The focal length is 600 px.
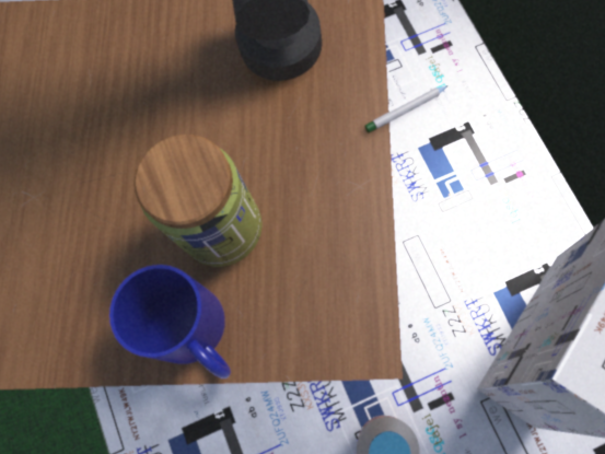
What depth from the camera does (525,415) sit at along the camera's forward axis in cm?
49.7

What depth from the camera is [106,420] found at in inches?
22.46

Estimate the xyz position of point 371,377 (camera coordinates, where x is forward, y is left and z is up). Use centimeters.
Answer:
(55.6, -6.4, -14.0)

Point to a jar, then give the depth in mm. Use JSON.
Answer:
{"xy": [198, 199], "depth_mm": 470}

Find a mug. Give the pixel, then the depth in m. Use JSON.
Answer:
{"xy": [167, 317], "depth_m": 0.588}

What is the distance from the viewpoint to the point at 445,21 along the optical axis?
0.655 meters

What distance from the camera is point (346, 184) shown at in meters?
0.612

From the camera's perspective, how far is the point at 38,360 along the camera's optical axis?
59.3cm

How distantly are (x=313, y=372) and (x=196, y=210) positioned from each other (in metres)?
0.199

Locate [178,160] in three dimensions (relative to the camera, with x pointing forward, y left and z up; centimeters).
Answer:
(48.1, 9.7, 5.3)

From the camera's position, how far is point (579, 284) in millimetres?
398

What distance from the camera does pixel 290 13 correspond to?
1.819 feet

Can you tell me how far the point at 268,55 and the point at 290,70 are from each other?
0.089 ft

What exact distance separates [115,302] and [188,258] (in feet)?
0.359

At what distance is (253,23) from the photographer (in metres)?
0.561

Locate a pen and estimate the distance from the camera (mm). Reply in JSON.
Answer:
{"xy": [404, 108], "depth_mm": 619}
